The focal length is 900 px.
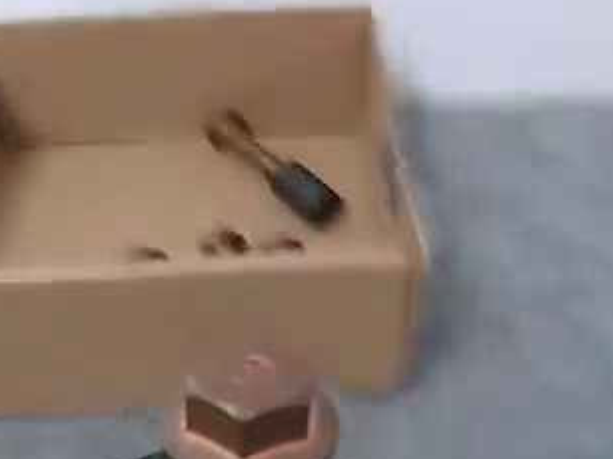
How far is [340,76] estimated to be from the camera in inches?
17.48

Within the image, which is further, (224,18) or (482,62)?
(482,62)

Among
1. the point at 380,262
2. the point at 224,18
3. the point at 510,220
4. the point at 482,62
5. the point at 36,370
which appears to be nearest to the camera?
the point at 380,262

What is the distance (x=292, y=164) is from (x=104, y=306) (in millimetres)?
134

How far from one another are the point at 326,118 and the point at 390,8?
66 mm

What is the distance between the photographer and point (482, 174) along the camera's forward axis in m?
0.416

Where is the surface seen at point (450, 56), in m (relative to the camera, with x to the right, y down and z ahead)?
(0.075, -0.090, 0.483)

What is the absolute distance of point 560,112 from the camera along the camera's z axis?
453mm

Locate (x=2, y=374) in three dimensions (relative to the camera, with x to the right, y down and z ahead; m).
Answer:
(-0.108, 0.052, 0.317)

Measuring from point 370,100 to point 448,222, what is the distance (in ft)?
0.263

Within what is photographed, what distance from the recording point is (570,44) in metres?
0.472

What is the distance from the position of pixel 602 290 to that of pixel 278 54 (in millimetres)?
186

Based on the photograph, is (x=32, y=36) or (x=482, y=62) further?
(x=482, y=62)

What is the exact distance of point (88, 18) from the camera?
0.425 m

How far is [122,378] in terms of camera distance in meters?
0.323

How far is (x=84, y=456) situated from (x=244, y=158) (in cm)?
17.4

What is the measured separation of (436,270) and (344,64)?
12.5 cm

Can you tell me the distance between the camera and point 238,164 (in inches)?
16.73

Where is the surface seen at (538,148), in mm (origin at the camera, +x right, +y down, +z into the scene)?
(109, -38, 431)

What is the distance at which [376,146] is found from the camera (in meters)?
0.416

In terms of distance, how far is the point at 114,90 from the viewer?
1.469ft

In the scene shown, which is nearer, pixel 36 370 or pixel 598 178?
pixel 36 370

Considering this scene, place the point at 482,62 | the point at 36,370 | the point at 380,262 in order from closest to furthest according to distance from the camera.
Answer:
the point at 380,262 < the point at 36,370 < the point at 482,62
